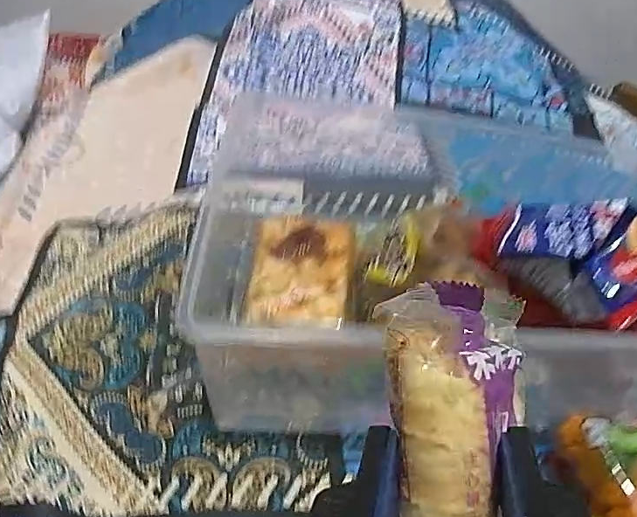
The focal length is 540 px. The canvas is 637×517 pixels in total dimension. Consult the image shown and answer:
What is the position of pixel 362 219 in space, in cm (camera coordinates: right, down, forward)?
(2.6, -2.3, 32.3)

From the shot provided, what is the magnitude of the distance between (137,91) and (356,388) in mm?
333

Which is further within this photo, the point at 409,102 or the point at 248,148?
the point at 409,102

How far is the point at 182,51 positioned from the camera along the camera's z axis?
1.444ft

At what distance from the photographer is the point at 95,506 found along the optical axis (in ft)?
0.62

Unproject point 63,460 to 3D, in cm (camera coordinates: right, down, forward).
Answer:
(-11.3, 7.9, 19.8)

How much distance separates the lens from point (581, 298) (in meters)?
0.21

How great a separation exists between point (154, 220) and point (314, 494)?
0.18 metres

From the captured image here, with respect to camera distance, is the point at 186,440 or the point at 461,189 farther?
the point at 461,189

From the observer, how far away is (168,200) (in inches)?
12.93

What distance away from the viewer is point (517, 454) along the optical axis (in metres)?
0.09

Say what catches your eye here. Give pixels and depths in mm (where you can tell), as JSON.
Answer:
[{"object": "orange bag", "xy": [636, 486], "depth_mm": 165}, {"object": "clear plastic bin", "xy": [278, 347]}, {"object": "long wafer-roll pack", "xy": [448, 513], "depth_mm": 95}]

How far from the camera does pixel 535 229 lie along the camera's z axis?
0.23 metres

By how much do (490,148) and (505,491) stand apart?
0.34 meters

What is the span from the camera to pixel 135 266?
0.28 metres

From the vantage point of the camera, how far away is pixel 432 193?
1.121 ft

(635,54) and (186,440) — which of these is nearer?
(186,440)

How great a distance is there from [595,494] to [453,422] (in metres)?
0.12
